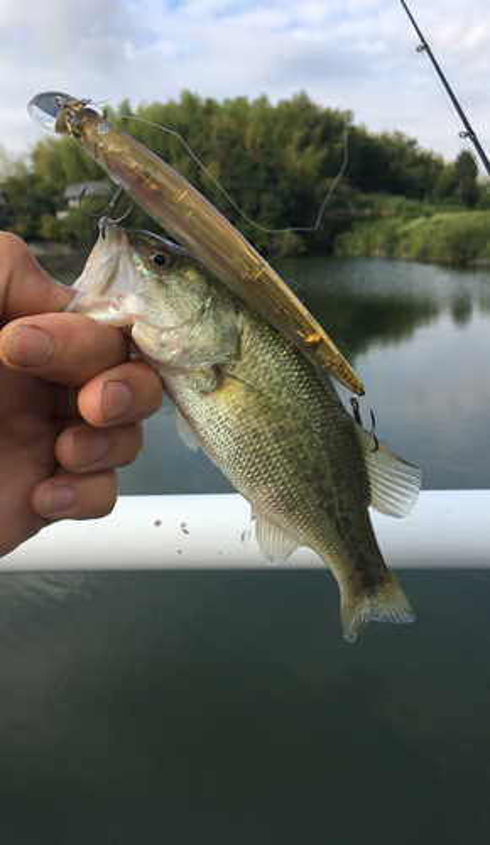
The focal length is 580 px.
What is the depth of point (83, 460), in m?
0.213
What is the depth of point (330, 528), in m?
0.210
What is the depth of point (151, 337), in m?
0.188
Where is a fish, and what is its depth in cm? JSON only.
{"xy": [257, 414], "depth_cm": 19.7}
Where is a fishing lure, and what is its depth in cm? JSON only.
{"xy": [195, 227], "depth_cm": 15.6}
